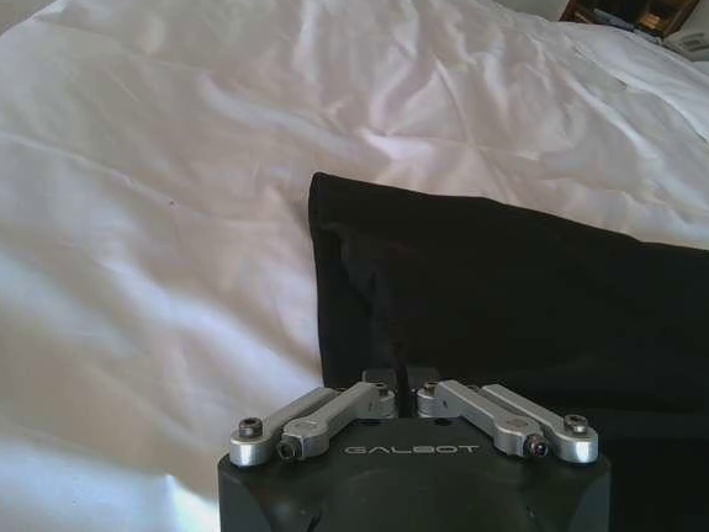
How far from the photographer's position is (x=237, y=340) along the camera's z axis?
0.271m

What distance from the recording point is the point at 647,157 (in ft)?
2.496

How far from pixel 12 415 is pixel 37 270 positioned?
7.8cm

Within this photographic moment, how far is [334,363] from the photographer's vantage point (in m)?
0.281

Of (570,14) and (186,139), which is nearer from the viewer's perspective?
(186,139)

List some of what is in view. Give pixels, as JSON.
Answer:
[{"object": "shirt", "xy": [518, 296]}]

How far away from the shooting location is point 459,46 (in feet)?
2.928

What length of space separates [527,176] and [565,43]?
1096 mm

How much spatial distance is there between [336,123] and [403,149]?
7.8 centimetres

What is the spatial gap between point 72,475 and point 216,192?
0.213 m

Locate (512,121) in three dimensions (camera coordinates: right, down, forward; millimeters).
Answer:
(223, -205, 678)

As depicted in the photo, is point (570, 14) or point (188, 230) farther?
point (570, 14)

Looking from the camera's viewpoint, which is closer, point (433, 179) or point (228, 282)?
point (228, 282)

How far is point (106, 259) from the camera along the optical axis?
0.272 metres

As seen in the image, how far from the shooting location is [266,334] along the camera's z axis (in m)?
0.281

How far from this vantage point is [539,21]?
5.004 ft

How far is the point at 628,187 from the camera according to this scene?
2.089ft

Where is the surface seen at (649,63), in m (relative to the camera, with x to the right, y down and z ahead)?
(0.748, -0.516, 1.200)
